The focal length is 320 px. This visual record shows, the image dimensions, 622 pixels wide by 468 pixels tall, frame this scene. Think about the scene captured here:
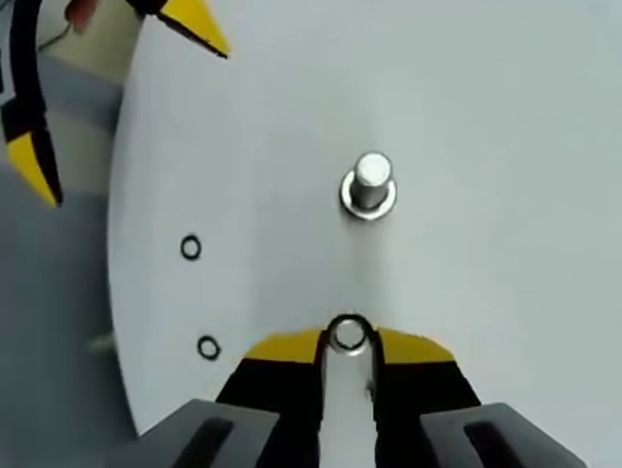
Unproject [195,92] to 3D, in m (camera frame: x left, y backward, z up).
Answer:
(0.101, -0.240, 0.118)

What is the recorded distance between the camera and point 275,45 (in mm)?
236

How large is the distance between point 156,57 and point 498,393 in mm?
418

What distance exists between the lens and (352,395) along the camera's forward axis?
0.658 ft

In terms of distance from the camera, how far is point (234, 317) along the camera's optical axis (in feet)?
0.71

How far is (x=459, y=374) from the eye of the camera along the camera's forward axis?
7.6 centimetres

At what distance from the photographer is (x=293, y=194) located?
22.0 centimetres

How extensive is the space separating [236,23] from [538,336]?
374mm

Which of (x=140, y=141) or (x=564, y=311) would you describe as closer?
(x=564, y=311)

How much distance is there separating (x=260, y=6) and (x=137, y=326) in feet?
1.00

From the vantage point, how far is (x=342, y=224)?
0.702 feet

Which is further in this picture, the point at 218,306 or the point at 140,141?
the point at 140,141

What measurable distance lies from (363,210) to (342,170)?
0.125 feet

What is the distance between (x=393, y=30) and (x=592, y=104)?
0.21 m

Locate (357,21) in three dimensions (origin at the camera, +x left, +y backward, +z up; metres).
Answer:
(-0.038, -0.230, 0.183)

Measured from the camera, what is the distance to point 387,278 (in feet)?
0.68

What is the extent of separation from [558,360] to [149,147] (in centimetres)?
38.0

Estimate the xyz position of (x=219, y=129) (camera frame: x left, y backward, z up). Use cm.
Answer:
(7.3, -23.3, 8.0)

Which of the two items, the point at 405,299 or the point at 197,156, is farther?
the point at 197,156

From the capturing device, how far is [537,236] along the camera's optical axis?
0.20 metres

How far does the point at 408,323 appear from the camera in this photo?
0.20 meters
